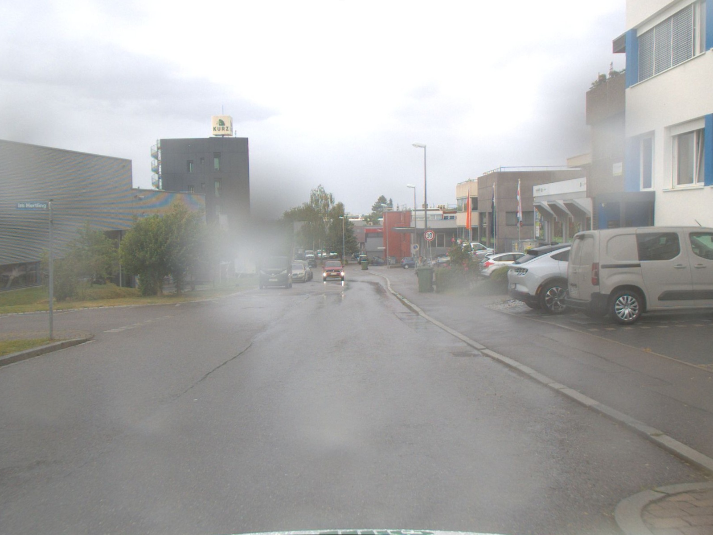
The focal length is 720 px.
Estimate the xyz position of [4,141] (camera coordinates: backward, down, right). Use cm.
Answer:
(-4021, -680, -1992)

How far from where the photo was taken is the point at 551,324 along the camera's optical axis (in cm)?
1441

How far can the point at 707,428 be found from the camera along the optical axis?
6.34 metres

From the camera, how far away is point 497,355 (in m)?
11.3

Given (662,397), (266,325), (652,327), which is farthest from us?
(266,325)

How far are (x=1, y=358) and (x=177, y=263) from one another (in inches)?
768

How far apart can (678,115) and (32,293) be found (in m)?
32.9

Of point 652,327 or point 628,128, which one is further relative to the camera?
point 628,128

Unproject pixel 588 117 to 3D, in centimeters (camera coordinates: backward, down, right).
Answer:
(-3316, -652, 1061)

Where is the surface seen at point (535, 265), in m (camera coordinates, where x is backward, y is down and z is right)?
(-16.97, -0.05, 4.19)

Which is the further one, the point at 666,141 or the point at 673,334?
the point at 666,141

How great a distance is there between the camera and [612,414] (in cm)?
708

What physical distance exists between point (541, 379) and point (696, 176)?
1297 cm

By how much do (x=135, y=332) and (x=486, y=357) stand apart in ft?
26.6

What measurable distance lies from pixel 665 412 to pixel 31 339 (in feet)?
39.6

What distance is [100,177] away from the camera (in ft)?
166

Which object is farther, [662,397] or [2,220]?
[2,220]

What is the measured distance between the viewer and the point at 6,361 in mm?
10535

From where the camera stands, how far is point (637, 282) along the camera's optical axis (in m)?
13.8

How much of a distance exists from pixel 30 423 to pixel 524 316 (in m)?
12.1

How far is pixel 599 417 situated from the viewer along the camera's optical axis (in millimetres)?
7168

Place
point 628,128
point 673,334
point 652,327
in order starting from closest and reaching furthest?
point 673,334 → point 652,327 → point 628,128

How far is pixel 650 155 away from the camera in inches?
911
